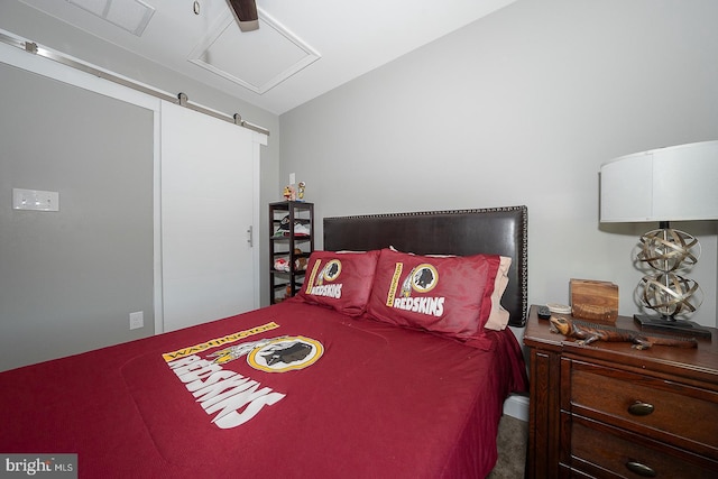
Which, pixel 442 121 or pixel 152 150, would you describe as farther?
pixel 152 150

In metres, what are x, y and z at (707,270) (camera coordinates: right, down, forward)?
(1.56, 0.14, 1.13)

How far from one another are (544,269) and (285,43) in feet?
7.93

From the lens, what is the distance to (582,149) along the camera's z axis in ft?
4.52

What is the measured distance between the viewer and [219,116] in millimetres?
2613

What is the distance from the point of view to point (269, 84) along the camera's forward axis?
2506 mm

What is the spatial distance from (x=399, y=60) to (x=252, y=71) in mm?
1317

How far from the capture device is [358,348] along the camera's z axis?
1152 mm

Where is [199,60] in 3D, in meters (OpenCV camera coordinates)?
(-1.37, -1.54, 2.17)

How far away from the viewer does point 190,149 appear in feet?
7.91

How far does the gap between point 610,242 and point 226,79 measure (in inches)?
126

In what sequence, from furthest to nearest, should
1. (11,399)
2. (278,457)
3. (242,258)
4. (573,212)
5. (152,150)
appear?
(242,258) → (152,150) → (573,212) → (11,399) → (278,457)

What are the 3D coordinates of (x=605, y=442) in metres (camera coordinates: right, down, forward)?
(0.88, 0.72, 0.90)

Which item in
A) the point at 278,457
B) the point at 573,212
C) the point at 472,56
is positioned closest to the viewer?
the point at 278,457

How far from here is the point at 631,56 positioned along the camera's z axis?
49.7 inches

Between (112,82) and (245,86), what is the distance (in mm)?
1015

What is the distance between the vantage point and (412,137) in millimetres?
2023

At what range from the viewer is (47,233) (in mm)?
1772

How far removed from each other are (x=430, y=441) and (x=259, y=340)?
901 mm

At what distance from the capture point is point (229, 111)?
2709mm

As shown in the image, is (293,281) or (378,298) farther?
(293,281)

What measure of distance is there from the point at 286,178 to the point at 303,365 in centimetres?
251

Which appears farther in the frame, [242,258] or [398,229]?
[242,258]
